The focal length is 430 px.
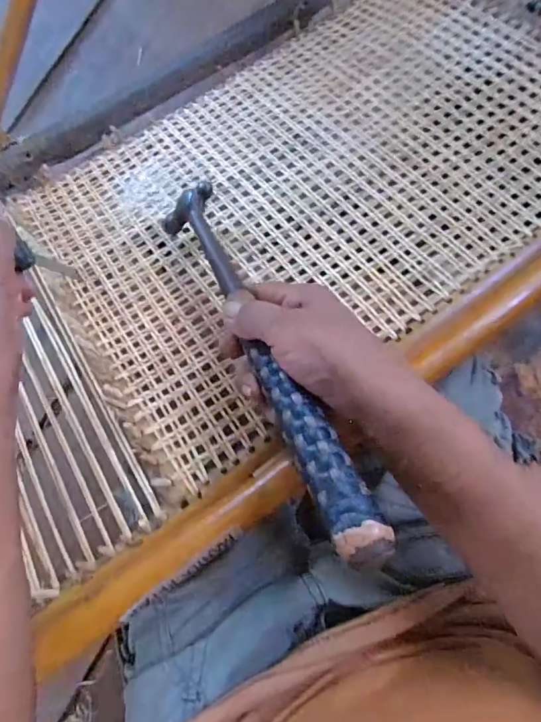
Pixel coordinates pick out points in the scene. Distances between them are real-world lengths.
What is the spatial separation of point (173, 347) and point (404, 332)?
0.177 metres

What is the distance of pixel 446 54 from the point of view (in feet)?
1.387

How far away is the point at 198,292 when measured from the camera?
0.362 meters

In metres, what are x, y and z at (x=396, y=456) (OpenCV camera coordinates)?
(0.068, 0.051, 0.233)

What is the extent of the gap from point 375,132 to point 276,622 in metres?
0.414

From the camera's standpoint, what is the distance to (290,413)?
0.790ft

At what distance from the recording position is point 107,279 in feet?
1.247

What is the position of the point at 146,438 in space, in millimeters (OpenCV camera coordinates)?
(-88, 56, 309)

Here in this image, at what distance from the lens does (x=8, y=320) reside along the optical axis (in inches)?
10.03

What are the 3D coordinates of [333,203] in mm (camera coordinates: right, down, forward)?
(55, -138, 379)

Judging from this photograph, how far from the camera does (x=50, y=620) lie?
10.38 inches

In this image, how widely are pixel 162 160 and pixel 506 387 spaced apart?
42.6 cm

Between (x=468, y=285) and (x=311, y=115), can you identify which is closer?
(x=468, y=285)

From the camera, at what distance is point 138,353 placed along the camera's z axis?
0.342m

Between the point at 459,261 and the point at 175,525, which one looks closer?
the point at 175,525

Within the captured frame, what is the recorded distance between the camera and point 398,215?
1.196 ft

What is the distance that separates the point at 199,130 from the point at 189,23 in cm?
48.5

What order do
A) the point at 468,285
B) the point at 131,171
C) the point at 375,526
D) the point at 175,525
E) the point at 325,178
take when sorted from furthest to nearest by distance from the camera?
the point at 131,171 > the point at 325,178 > the point at 468,285 > the point at 175,525 > the point at 375,526

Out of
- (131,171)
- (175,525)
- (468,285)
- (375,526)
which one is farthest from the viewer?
(131,171)

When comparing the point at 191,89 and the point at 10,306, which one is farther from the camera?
the point at 191,89

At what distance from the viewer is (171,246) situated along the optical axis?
388mm

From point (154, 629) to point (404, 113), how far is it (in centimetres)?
47.6

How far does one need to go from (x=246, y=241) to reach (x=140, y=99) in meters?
0.240
